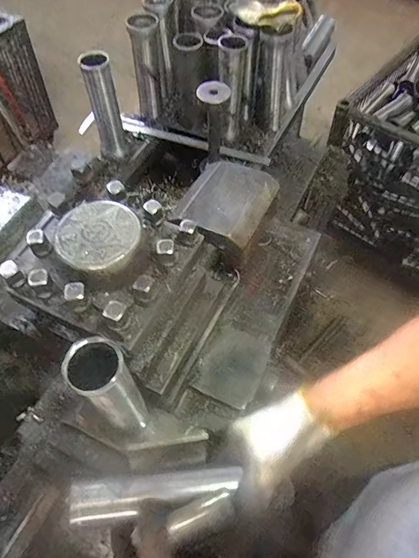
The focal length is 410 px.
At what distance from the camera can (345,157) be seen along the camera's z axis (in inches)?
51.53

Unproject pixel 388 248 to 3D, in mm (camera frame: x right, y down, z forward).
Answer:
(653, -110, 1504)

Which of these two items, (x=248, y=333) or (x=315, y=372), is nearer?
(x=248, y=333)

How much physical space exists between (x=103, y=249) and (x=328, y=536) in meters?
0.489

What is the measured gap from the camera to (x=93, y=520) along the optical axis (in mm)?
376

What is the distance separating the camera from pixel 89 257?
0.377 meters

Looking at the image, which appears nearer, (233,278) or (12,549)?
(12,549)

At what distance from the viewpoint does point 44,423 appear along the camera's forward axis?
53.6 centimetres

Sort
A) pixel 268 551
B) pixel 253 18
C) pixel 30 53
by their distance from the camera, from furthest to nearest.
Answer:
pixel 30 53 > pixel 268 551 > pixel 253 18

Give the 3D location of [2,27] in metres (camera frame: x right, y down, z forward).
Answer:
(-0.775, -0.947, 1.549)

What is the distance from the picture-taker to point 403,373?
388 mm

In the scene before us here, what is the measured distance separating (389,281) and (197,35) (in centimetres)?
120.9

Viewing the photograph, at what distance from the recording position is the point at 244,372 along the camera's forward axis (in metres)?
0.526

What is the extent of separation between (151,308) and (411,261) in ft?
4.292

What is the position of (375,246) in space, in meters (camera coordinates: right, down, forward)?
(0.615, -0.120, 1.530)

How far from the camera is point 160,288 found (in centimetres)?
40.8

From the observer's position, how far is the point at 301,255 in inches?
25.39

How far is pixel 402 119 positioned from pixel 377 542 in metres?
1.390

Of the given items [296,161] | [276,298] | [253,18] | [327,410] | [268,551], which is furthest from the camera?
[268,551]

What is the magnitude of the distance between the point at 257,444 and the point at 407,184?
44.08 inches

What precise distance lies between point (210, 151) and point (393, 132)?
2.310 feet

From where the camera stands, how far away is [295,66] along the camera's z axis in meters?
0.846
